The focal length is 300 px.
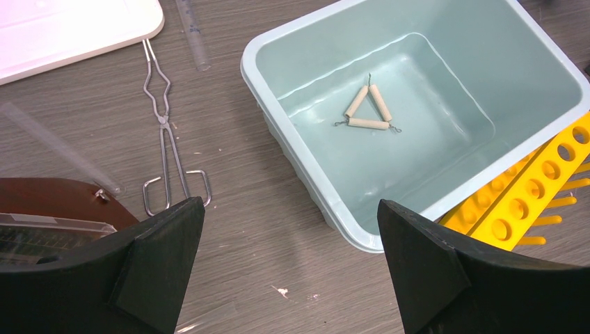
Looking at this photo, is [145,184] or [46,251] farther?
[145,184]

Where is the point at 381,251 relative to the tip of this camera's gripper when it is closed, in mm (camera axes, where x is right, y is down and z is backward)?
(69, 46, -78)

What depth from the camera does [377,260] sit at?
0.367 metres

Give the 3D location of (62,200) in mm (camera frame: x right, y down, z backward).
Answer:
(-198, 28, -253)

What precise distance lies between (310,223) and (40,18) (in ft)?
1.486

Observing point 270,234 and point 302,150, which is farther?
point 270,234

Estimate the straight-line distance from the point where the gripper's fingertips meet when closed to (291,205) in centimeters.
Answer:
22.7

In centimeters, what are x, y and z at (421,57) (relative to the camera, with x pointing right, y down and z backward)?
(18.1, -15.7, -42.6)

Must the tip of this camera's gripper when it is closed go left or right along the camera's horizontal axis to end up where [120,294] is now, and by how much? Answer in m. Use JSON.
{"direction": "left", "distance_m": 0.043}

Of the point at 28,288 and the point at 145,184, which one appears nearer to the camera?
the point at 28,288

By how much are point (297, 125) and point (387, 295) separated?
238 mm

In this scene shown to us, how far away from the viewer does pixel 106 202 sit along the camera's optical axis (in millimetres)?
318

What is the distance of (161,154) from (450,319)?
1.193ft

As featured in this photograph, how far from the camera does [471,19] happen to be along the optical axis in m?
0.348

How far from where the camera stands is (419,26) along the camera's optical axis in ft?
1.304

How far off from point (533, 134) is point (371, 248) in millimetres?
187

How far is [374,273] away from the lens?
362 millimetres

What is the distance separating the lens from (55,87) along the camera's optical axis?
382 millimetres

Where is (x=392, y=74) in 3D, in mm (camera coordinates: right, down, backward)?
(141, -135, -435)

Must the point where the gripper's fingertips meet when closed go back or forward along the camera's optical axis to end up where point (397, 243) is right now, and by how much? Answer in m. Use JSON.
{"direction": "back", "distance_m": 0.027}

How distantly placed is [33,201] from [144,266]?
200 mm

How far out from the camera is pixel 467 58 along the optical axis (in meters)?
0.373

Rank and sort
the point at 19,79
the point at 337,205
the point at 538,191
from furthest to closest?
the point at 19,79 > the point at 538,191 > the point at 337,205

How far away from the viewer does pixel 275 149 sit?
15.39 inches

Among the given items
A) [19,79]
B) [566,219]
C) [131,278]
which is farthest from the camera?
[566,219]

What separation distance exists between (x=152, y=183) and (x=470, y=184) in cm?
33.9

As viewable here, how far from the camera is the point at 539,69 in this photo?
31.2cm
